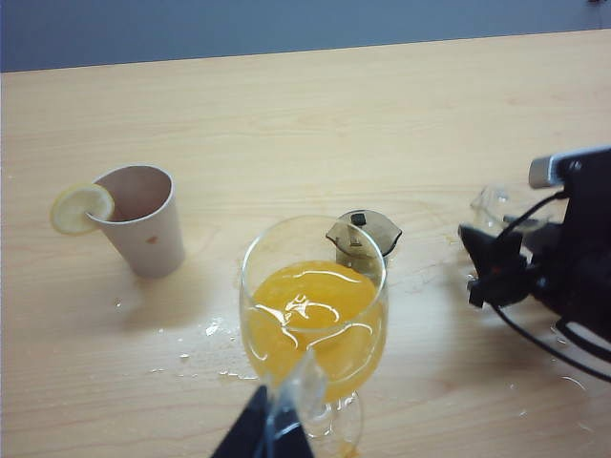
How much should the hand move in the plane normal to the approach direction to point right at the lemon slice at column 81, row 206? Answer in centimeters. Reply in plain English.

To line the gripper up with the lemon slice at column 81, row 206 in its own frame, it should move 18.4 centimeters to the left and 7.7 centimeters down.

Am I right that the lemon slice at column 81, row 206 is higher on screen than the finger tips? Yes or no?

Yes.

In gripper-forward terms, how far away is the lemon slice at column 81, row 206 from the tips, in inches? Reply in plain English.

Along the tool axis, the lemon slice at column 81, row 206 sits beyond the tool tip by 10.1 inches.

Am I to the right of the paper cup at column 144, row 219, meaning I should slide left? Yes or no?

yes

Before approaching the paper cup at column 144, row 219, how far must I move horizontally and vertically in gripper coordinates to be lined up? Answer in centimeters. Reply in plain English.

The alignment correction needed for the paper cup at column 144, row 219 in the end effector's frame is 13.3 centimeters to the left and 8.8 centimeters down.

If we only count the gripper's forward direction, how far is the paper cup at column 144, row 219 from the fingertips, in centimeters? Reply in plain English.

The gripper's remaining advance to be level with the paper cup at column 144, row 219 is 25.3 centimeters.

